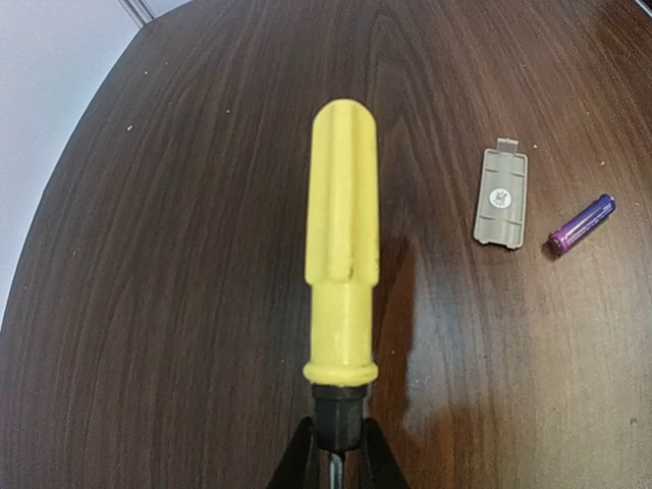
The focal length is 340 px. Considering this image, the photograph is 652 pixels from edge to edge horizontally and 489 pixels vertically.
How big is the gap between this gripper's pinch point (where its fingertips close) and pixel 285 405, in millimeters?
64

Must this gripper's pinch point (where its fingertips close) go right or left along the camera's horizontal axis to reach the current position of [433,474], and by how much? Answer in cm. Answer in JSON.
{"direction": "right", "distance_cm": 4.0}

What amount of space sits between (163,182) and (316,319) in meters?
0.212

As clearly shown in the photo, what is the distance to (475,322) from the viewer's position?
5.54 inches

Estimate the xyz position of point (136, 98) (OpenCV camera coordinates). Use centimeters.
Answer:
(-23.1, -18.1, 32.4)

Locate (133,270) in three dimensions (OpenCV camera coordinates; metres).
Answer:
(-0.140, 0.011, 0.212)

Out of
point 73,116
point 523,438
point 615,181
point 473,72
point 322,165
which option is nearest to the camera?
point 322,165

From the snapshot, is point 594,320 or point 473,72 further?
point 473,72

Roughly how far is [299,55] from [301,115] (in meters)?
0.081

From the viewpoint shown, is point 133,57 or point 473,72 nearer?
point 473,72

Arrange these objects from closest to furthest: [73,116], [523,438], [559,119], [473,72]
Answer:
[523,438] < [559,119] < [473,72] < [73,116]

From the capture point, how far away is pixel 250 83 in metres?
0.258

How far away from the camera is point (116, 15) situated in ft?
1.407

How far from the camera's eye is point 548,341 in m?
0.127

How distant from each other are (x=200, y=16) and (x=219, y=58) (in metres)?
0.175

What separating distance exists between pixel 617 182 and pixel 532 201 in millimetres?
58

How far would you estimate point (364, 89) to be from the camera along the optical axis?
0.709 ft

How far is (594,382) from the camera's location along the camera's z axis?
113 mm

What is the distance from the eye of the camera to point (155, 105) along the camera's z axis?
29.8 cm

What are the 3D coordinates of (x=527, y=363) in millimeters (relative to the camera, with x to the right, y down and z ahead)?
(82, 47, 127)

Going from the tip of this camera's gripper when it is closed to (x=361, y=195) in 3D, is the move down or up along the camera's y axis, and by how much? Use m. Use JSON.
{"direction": "up", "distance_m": 0.069}

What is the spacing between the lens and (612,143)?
5.92 inches

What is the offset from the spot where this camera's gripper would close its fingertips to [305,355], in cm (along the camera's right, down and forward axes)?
(-1.5, -0.6, 6.4)

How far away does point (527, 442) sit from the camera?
0.113 meters

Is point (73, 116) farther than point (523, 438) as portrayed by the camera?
Yes

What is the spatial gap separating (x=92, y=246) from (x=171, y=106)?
0.150 m

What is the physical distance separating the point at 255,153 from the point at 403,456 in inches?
7.77
